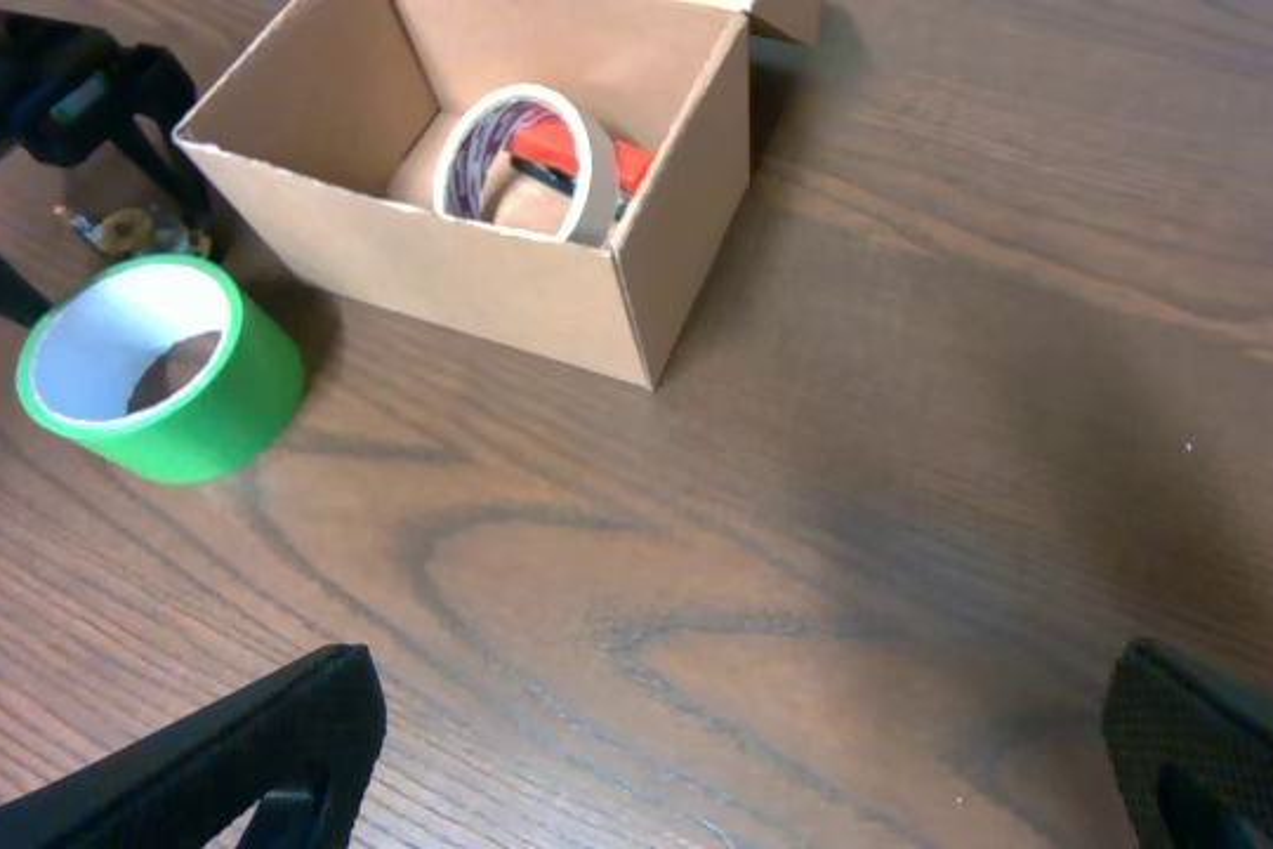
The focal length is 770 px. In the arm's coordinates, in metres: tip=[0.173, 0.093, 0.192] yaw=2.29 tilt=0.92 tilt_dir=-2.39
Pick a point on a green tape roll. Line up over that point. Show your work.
Green tape roll: at (166, 298)
Where the gripper would land: (762, 787)
Error right in the image ≈ -0.268 m
Error up in the image ≈ 0.195 m
Image right, in the arm's axes = (cos(yaw), sin(yaw)) = (cos(2.29), sin(2.29)) = (-0.659, 0.752)
Image up, in the arm's axes = (-sin(yaw), cos(yaw)) = (-0.752, -0.659)
Move = error right * image right + error up * image up = -0.268 * (-0.659, 0.752) + 0.195 * (-0.752, -0.659) = (0.030, -0.330) m
New position = tip + move = (0.173, 0.093) + (0.030, -0.330) = (0.203, -0.237) m
Distance to move = sqrt(0.030^2 + (-0.330)^2) = 0.331 m
Lined up before the move (within 0.02 m)? 0.331 >= 0.02, so no
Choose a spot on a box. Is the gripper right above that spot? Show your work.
Box: at (312, 133)
Where the gripper would land: (762, 787)
Error right in the image ≈ -0.207 m
Error up in the image ≈ 0.270 m
Image right, in the arm's axes = (cos(yaw), sin(yaw)) = (cos(2.29), sin(2.29)) = (-0.659, 0.752)
Image up, in the arm's axes = (-sin(yaw), cos(yaw)) = (-0.752, -0.659)
Move = error right * image right + error up * image up = -0.207 * (-0.659, 0.752) + 0.270 * (-0.752, -0.659) = (-0.067, -0.334) m
New position = tip + move = (0.173, 0.093) + (-0.067, -0.334) = (0.106, -0.241) m
Distance to move = sqrt((-0.067)^2 + (-0.334)^2) = 0.341 m
Lined up (within 0.02 m)? 0.341 >= 0.02, so no
